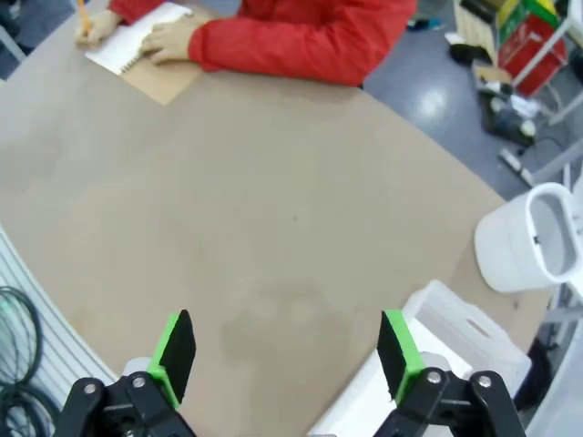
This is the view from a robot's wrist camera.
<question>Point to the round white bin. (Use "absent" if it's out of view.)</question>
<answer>column 524, row 238</answer>
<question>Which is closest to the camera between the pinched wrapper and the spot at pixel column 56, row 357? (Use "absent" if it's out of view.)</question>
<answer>absent</answer>
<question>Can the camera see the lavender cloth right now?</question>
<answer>Nope.</answer>
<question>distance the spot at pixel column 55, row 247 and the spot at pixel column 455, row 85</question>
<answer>79.1 in.</answer>
